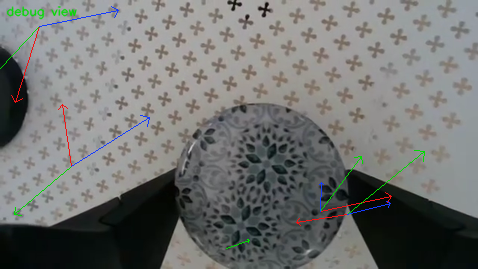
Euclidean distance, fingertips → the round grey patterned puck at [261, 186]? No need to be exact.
Close to 17mm.

